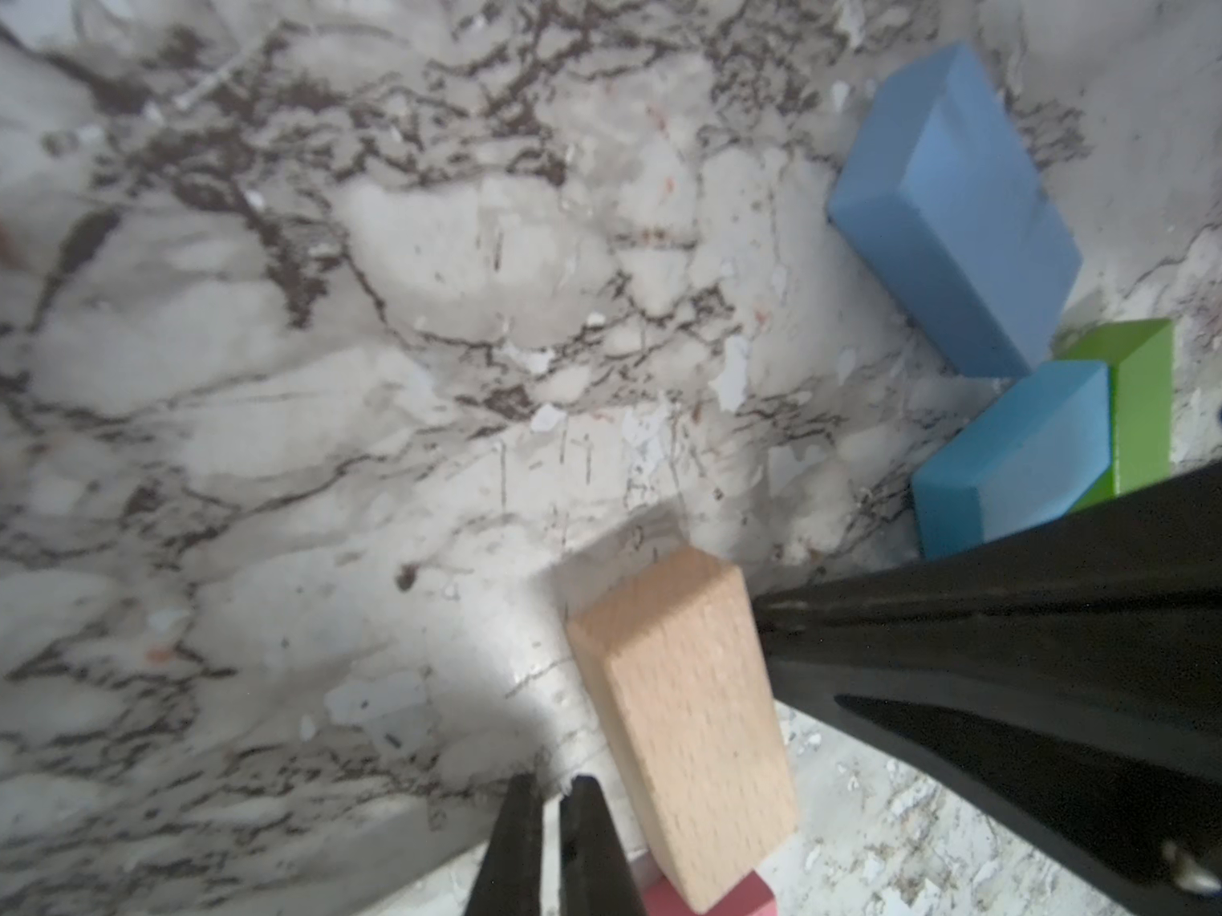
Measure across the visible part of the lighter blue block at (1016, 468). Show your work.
Actual span ≈ 6.2 cm
Edge pixels: (922, 552), (1109, 387)
Span in the image = √((1109 − 922)² + (552 − 387)²) = 249 px
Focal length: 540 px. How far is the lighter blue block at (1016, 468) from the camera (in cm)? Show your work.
Distance = focal length × actual span / span in the image = 540 × 6.2 / 249 = 13.4 cm
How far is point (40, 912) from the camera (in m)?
0.071
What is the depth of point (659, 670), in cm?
8.6
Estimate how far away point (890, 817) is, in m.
0.155
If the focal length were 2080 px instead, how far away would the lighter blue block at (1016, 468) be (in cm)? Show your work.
Distance = focal length × actual span / span in the image = 2080 × 6.2 / 249 = 51.8 cm
